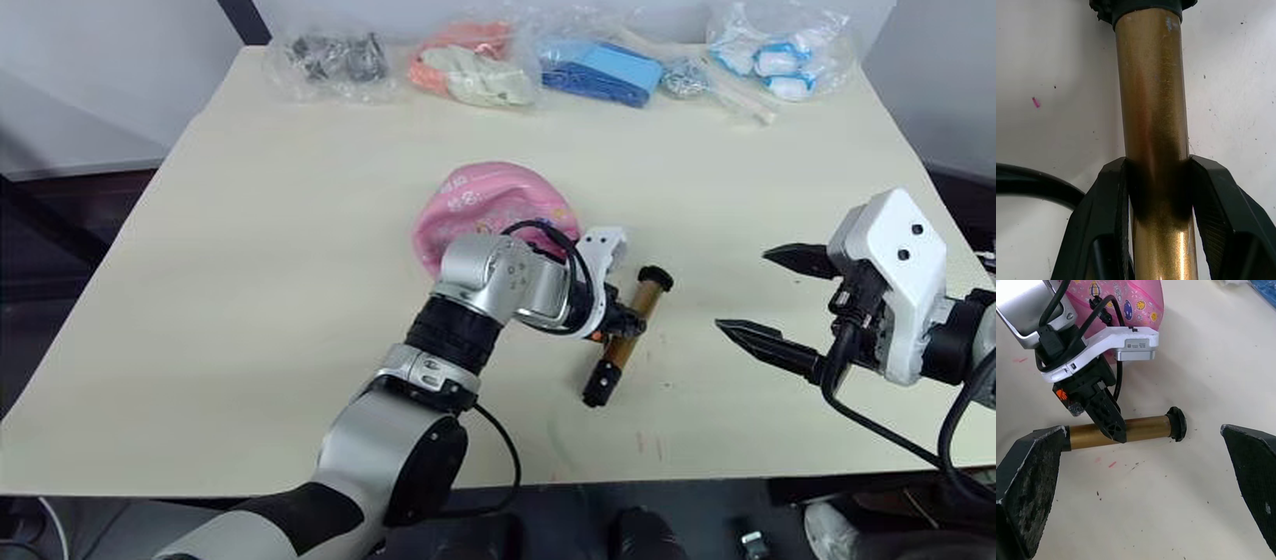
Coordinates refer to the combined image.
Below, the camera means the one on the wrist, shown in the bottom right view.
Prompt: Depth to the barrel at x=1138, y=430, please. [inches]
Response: 11.1 in

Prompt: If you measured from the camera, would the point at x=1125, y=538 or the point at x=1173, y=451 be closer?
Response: the point at x=1125, y=538

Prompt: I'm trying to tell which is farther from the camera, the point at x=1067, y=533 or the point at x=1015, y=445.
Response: the point at x=1067, y=533

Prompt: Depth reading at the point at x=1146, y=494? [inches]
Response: 10.8 in

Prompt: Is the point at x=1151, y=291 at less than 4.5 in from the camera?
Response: no

